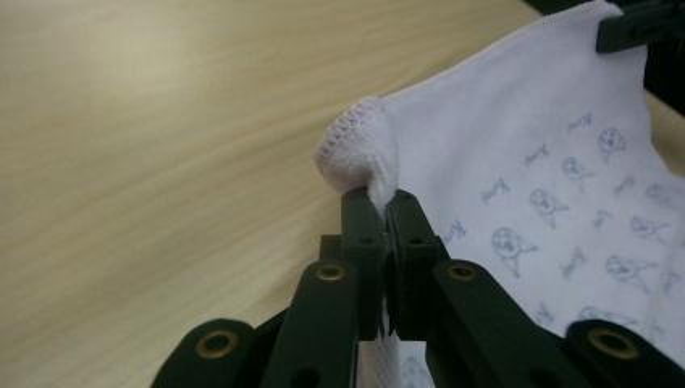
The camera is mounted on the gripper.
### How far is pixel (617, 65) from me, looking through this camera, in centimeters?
The depth is 26.0 centimeters.

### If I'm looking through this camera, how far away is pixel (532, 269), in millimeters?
Close to 194 millimeters.

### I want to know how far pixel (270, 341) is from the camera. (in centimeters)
6.4 centimeters or so.

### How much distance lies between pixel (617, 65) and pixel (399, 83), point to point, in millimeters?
I'd say 163 millimeters.

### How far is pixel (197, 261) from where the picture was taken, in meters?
Roughly 0.147 meters.

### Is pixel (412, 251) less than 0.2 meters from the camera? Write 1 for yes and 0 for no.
1

